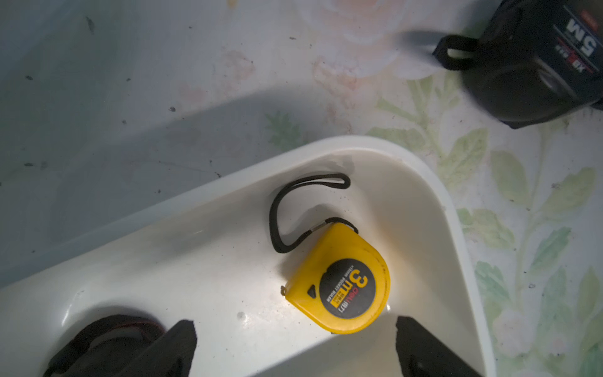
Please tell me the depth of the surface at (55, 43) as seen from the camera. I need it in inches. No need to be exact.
5 in
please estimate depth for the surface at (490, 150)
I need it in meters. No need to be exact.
0.16 m
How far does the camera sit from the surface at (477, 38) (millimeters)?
143 mm
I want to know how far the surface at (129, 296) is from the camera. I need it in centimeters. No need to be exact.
14 cm
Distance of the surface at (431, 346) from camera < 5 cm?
No
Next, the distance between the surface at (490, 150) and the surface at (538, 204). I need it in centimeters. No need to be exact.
6 cm
